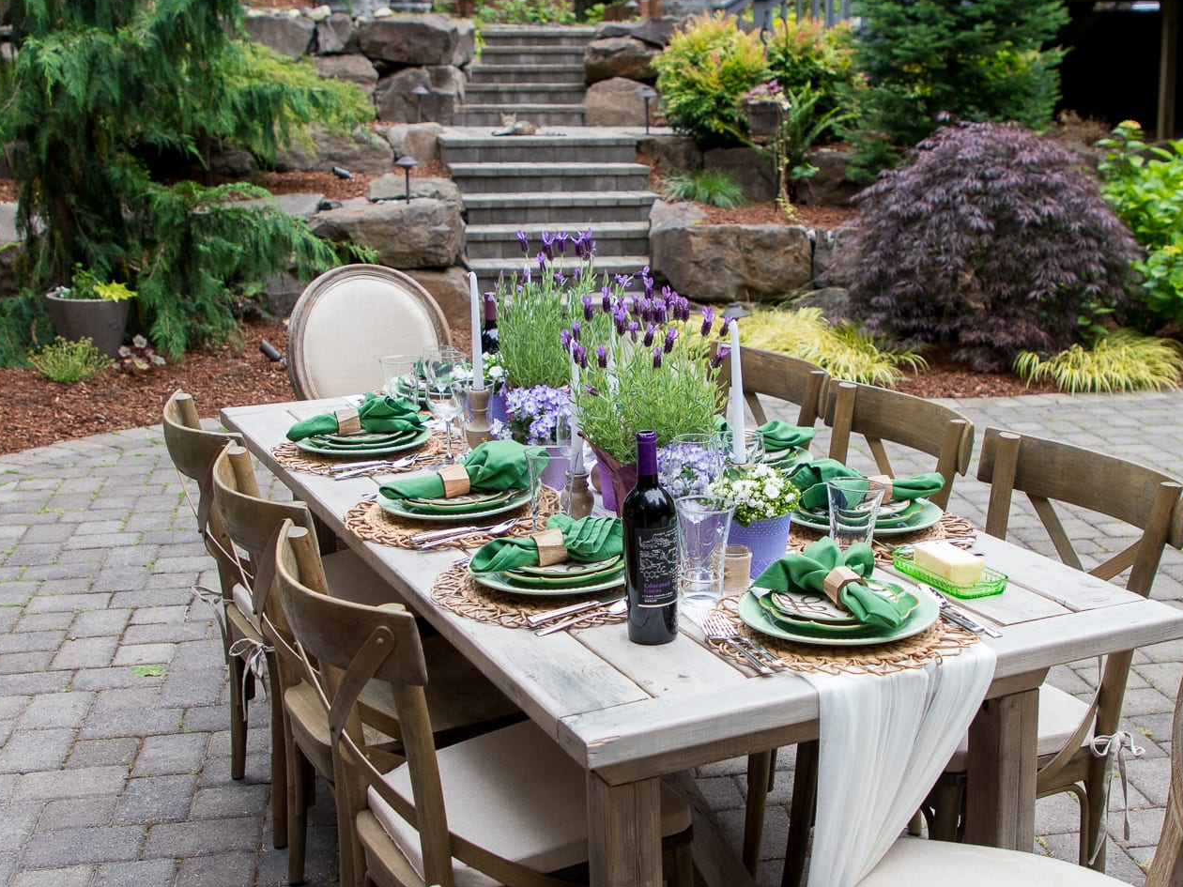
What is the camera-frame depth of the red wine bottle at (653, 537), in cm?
202.1
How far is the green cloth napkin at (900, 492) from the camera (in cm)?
251.4
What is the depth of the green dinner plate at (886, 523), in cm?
245.3
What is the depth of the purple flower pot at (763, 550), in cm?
230.3
